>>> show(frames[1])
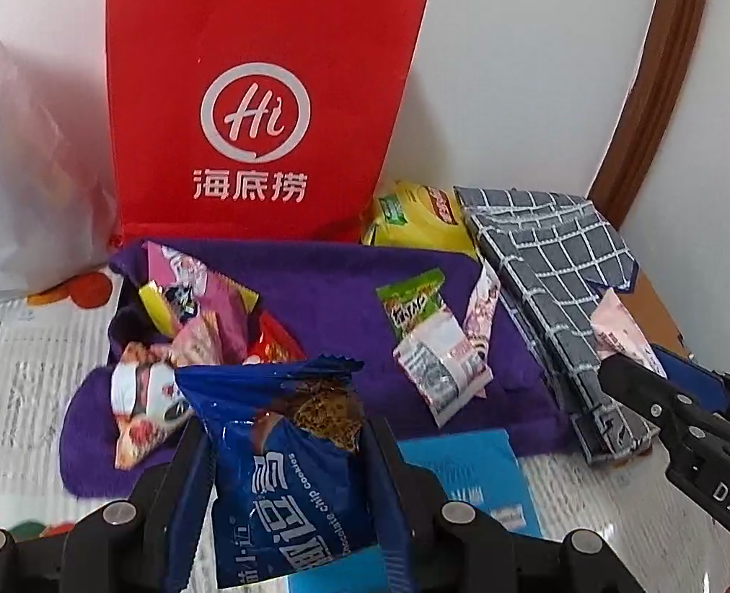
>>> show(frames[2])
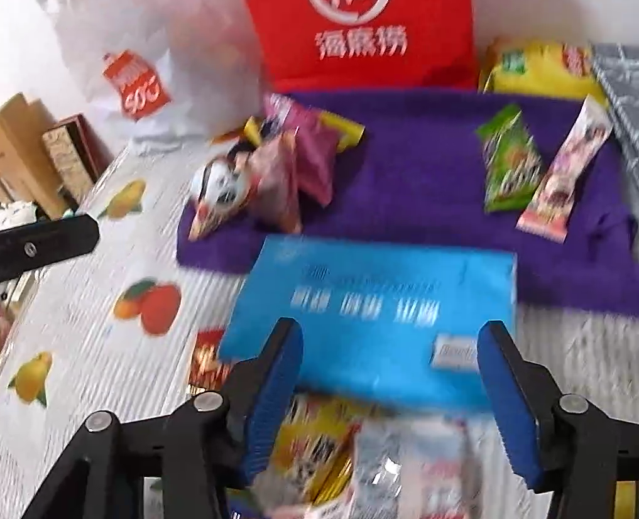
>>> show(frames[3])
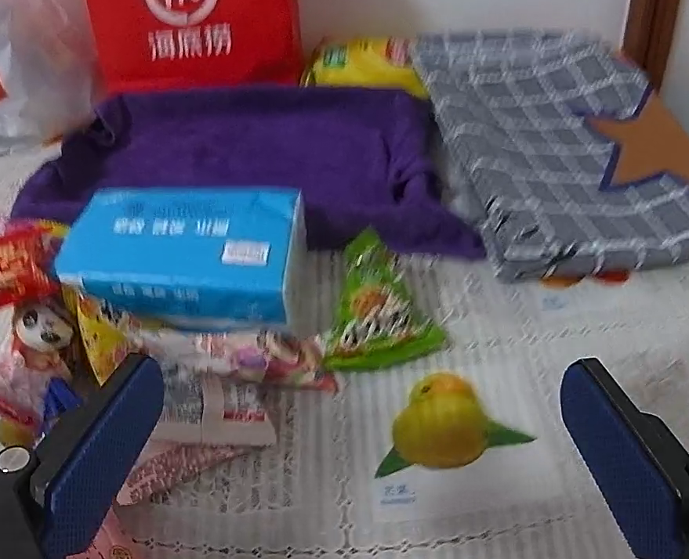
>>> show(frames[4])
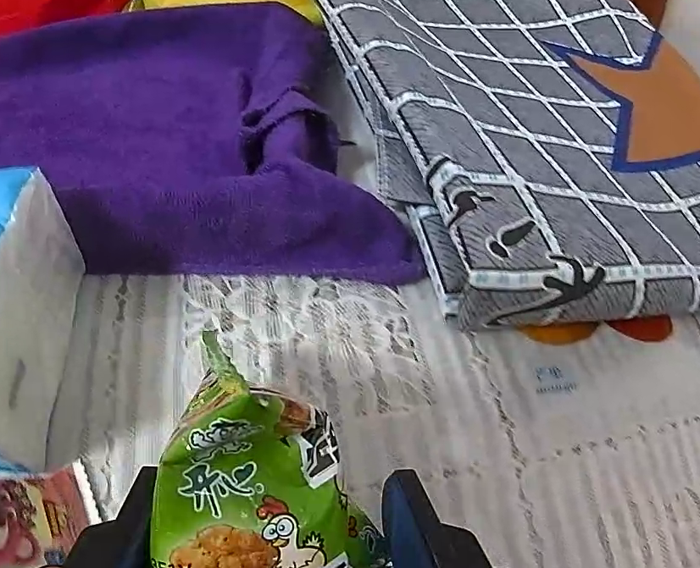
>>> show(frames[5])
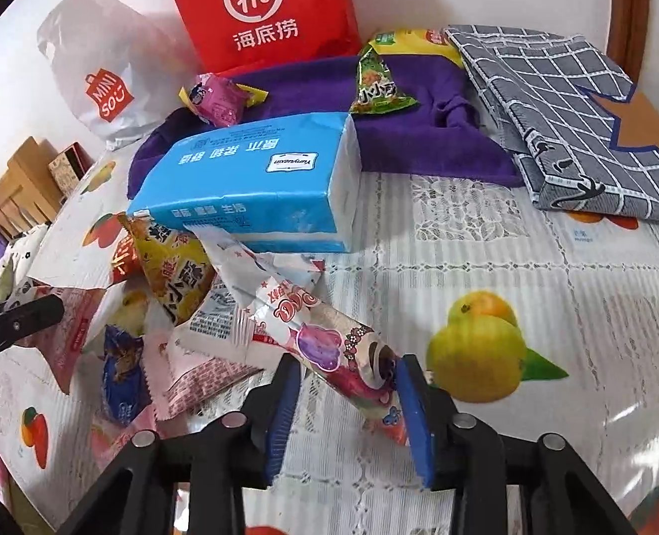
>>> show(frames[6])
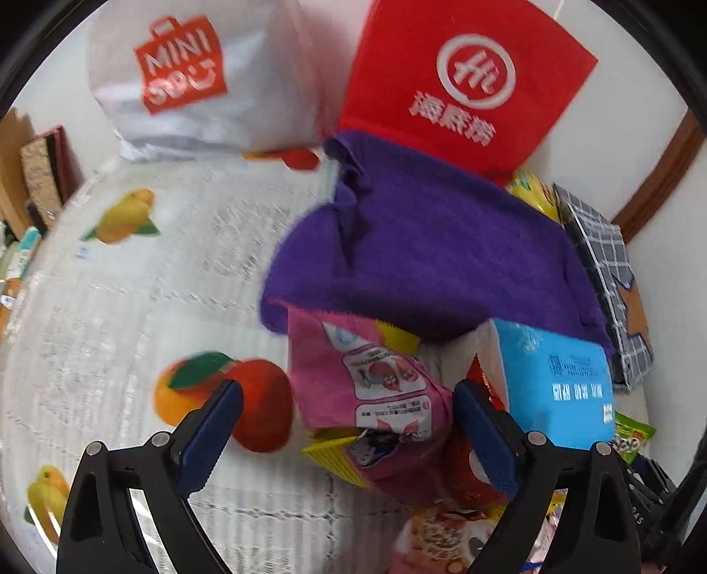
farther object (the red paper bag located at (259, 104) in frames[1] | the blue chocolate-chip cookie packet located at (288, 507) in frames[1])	red paper bag
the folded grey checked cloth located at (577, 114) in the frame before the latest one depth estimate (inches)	8.2
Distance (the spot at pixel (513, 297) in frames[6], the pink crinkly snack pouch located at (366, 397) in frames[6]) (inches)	8.2
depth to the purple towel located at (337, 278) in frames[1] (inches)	16.4
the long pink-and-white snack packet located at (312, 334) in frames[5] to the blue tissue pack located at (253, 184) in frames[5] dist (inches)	3.6
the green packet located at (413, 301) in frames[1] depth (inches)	14.5
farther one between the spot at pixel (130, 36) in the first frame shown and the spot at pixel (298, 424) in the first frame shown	spot at pixel (130, 36) in the first frame shown
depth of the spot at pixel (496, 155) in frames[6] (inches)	9.7
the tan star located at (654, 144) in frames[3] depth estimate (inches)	15.1
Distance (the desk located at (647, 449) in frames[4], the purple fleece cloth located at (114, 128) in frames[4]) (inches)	11.2
